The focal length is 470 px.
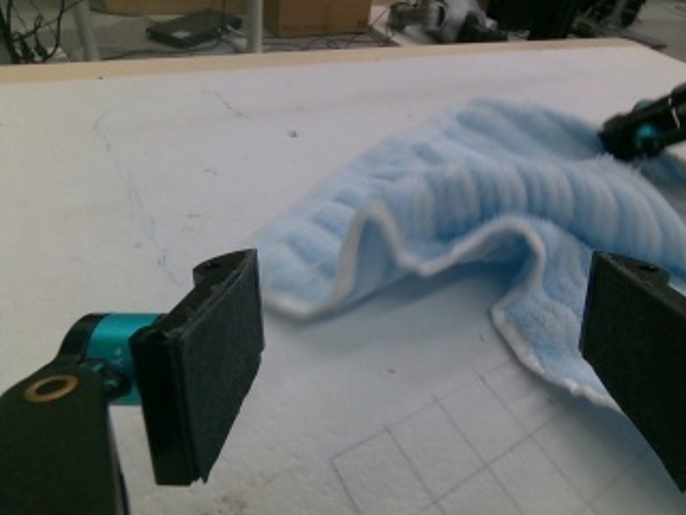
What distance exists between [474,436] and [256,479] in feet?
0.215

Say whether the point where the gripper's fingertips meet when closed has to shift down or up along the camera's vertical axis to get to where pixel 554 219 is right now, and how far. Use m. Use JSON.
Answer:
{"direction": "up", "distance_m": 0.023}

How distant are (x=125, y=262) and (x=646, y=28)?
13.009 ft

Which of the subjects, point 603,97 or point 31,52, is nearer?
point 603,97

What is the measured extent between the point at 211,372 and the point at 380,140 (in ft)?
0.709

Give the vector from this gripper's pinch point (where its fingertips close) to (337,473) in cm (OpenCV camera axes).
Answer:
(-1.9, 5.2, 1.6)

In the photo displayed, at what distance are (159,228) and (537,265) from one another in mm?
154

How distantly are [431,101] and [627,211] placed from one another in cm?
17.3

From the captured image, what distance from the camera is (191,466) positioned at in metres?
0.072

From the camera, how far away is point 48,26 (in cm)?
172.3

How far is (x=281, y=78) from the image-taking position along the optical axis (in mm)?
322

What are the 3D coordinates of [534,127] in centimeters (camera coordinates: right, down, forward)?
(11.1, -7.5, 26.2)

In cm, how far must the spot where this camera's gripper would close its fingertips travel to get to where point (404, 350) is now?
5.6

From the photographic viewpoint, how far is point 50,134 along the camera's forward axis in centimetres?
23.6

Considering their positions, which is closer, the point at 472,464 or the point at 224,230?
the point at 472,464

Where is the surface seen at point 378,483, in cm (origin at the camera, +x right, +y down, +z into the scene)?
(1.0, 6.2, 12.7)

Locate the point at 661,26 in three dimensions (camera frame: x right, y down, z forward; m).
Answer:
(2.306, -1.673, 3.181)

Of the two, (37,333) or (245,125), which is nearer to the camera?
(37,333)

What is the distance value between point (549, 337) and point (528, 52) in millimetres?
386

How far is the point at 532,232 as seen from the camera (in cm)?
18.4

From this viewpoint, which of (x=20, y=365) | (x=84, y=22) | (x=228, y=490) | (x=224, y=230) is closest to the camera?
(x=228, y=490)

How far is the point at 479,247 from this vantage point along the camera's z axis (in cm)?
18.5

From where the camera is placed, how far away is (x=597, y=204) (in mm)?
191

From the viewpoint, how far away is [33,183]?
0.676 feet

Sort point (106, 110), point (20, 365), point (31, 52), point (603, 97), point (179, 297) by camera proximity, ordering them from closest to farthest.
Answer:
point (20, 365), point (179, 297), point (106, 110), point (603, 97), point (31, 52)

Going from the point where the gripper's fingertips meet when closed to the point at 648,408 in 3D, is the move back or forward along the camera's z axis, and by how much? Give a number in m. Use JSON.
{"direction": "back", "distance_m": 0.035}

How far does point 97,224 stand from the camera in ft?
0.631
